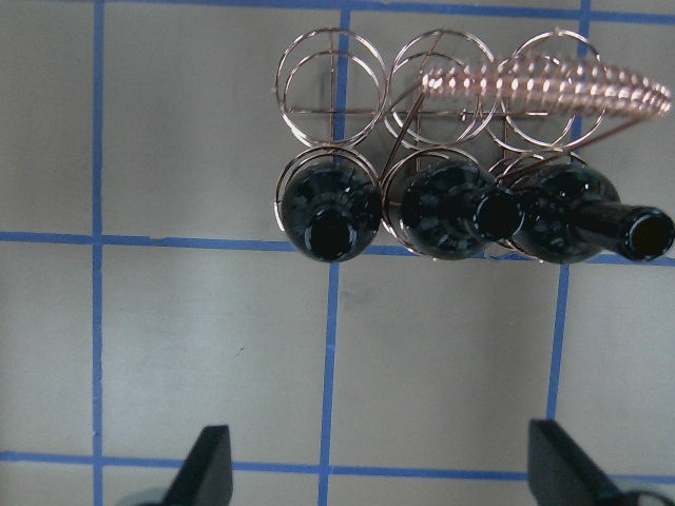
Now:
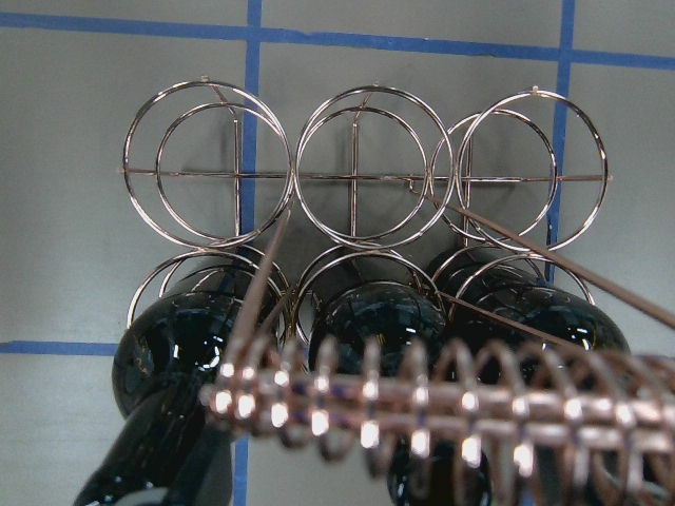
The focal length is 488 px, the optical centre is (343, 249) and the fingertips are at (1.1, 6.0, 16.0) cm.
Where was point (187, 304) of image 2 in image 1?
[320, 167]
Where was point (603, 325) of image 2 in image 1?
[607, 185]
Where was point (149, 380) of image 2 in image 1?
[311, 208]
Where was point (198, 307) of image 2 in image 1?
[329, 167]
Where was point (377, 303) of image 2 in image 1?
[446, 166]
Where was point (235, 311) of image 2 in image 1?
[353, 173]
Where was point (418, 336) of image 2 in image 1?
[477, 187]
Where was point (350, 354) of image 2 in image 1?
[429, 201]
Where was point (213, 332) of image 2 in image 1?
[343, 182]
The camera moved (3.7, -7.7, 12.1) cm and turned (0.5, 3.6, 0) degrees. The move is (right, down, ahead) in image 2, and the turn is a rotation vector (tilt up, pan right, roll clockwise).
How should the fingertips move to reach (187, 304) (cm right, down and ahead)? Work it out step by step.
Match in image 1: (320, 167)
Lens distortion: small
Corrected for the turn = (320, 167) rotated by (-0.5, -3.6, 0) degrees = (289, 171)
Disparity in y = 171 - 304 = -133 px
Pixels from centre = 171 - 249 = -78 px
Depth = (focal length × move down - pixels from centre × move ahead) / disparity = (488 × (-7.7) - (-78) × 12.1) / (-133) = (-3757.6 - (-943.8)) / (-133) = -2813.8 / (-133) = 21.2 cm
Right of the camera = (x - centre x) × depth / focal length = (187 - 343) × 21.2 / 488 = -6.8 cm
Down from the camera = (y - centre y) × depth / focal length = (304 - 249) × 21.2 / 488 = 2.4 cm
Offset = (right, down, depth) - fingertips = (-6.8, 2.4, 21.2) - (1.1, 6.0, 16.0) = (-7.9, -3.6, 5.2) cm
Is that point where the fingertips would close? no
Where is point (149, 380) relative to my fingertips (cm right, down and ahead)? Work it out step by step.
Match in image 1: (311, 208)
Lens distortion: small
Corrected for the turn = (311, 208) rotated by (-0.5, -3.6, 0) degrees = (280, 212)
Disparity in y = 212 - 380 = -168 px
Pixels from centre = 212 - 249 = -37 px
Depth = (focal length × move down - pixels from centre × move ahead) / disparity = (488 × (-7.7) - (-37) × 12.1) / (-168) = (-3757.6 - (-447.7)) / (-168) = -3309.9 / (-168) = 19.7 cm
Right of the camera = (x - centre x) × depth / focal length = (149 - 343) × 19.7 / 488 = -7.8 cm
Down from the camera = (y - centre y) × depth / focal length = (380 - 249) × 19.7 / 488 = 5.3 cm
Offset = (right, down, depth) - fingertips = (-7.8, 5.3, 19.7) - (1.1, 6.0, 16.0) = (-8.9, -0.7, 3.7) cm
Is that point where the fingertips would close? no
